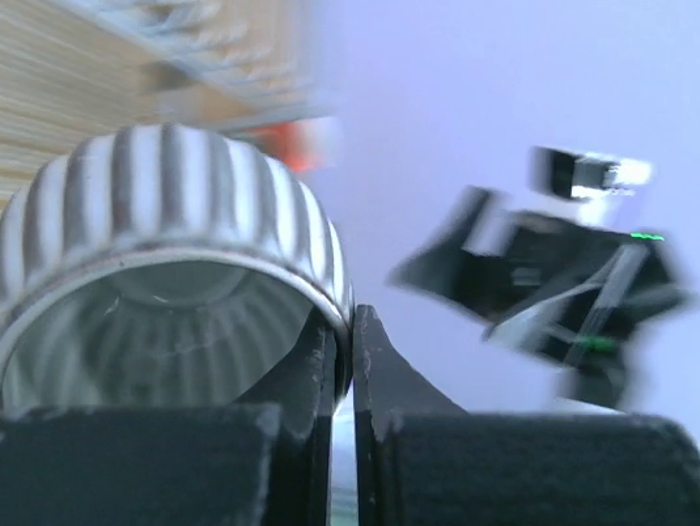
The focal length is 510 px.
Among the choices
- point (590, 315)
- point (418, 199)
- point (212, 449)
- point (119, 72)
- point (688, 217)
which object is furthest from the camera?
point (418, 199)

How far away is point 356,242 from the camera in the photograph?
986 mm

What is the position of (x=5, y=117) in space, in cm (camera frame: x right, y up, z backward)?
(-27.8, 11.8, -40.2)

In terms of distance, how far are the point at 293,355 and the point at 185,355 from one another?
0.08m

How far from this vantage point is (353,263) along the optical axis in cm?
98.9

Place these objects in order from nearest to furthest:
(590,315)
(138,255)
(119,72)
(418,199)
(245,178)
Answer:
(138,255)
(245,178)
(590,315)
(119,72)
(418,199)

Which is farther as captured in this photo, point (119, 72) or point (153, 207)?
point (119, 72)

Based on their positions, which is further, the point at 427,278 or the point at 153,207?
the point at 427,278

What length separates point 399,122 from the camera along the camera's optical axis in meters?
0.96

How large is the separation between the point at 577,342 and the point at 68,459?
36.8 centimetres

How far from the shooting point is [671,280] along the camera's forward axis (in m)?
0.38

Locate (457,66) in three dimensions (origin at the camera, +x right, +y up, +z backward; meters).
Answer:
(0.194, 0.361, -0.919)

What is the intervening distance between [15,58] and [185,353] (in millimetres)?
380

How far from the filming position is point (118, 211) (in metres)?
0.10

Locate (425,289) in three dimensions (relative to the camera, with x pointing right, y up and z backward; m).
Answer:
(0.057, -0.020, -0.389)

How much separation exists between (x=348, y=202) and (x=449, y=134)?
0.23m

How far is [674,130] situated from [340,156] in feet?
1.88

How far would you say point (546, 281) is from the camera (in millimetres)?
368

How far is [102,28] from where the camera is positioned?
0.49 metres

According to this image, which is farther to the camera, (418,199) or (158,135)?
(418,199)

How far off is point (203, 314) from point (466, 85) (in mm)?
854

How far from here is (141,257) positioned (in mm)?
99

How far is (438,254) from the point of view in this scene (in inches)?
15.28
